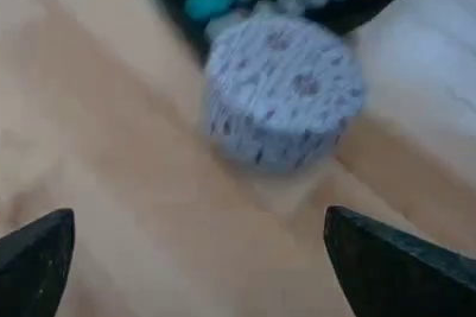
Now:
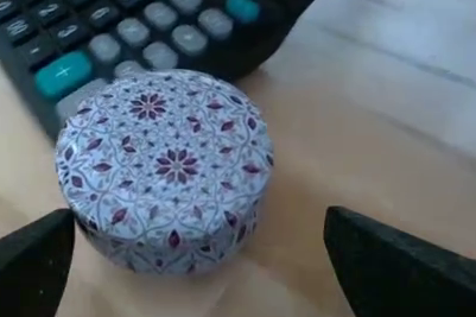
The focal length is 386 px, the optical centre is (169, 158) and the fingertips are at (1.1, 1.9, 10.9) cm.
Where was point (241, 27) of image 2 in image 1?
out of view
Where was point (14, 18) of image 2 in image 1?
out of view
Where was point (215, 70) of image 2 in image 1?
[330, 23]
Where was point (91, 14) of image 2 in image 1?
out of view
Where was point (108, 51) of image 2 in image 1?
out of view
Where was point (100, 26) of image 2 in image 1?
out of view
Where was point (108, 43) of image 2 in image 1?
out of view
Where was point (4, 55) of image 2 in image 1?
out of view
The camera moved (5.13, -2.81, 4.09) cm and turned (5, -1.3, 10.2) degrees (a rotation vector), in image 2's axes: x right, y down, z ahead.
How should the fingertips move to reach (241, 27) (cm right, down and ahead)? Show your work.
Match in image 1: out of view, so can't triangulate
Estimated depth ≈ 14.2 cm
Right of the camera = (x − centre x) × depth ÷ focal length = (241 − 169) × 14.2 ÷ 386 = 2.6 cm
Down from the camera = (y − centre y) × depth ÷ focal length = (27 − 158) × 14.2 ÷ 386 = -4.8 cm
Offset = (right, down, depth) − fingertips = (2.6, -4.8, 14.2) − (1.1, 1.9, 10.9) = (1.5, -6.7, 3.3) cm
Between the fingers? no
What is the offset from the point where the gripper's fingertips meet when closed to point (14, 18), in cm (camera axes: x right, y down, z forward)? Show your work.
Match in image 1: out of view, so can't triangulate
Estimated depth ≈ 17.1 cm
Right of the camera = (x − centre x) × depth ÷ focal length = (14 − 169) × 17.1 ÷ 386 = -6.9 cm
Down from the camera = (y − centre y) × depth ÷ focal length = (18 − 158) × 17.1 ÷ 386 = -6.2 cm
Offset = (right, down, depth) − fingertips = (-6.9, -6.2, 17.1) − (1.1, 1.9, 10.9) = (-8.0, -8.1, 6.2) cm
Between the fingers? no
